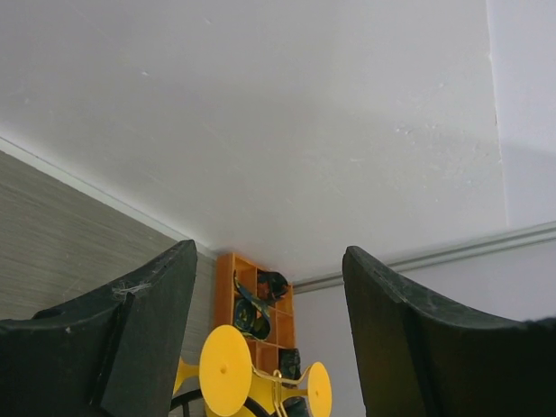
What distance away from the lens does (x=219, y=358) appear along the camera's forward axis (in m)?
0.33

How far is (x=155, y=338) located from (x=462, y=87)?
18.42 inches

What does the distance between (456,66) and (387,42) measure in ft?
0.31

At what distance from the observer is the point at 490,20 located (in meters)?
0.36

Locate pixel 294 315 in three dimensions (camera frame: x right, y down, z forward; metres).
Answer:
(0.045, 0.298, 0.978)

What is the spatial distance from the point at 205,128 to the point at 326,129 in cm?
16.8

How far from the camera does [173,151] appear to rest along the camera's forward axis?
20.50 inches

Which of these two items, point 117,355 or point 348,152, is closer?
point 117,355

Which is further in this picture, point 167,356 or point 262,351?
point 262,351

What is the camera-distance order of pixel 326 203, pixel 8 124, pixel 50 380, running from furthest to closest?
pixel 326 203
pixel 8 124
pixel 50 380

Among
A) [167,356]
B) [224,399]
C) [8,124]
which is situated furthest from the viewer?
[8,124]

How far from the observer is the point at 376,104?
1.499 ft

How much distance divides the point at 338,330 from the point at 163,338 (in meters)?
0.85

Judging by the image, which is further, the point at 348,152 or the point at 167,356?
the point at 348,152

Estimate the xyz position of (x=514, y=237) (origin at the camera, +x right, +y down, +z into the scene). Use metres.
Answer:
(0.512, 0.062, 0.763)

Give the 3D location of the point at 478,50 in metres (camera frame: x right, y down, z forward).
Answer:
(0.224, -0.177, 0.395)

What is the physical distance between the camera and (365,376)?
11.3 cm

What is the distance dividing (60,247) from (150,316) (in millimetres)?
485

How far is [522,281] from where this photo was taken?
0.74 meters

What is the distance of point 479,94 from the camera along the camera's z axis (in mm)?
446

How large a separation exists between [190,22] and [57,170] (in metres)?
0.33

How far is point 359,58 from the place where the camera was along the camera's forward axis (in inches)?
15.66

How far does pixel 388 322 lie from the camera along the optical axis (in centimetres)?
9.2
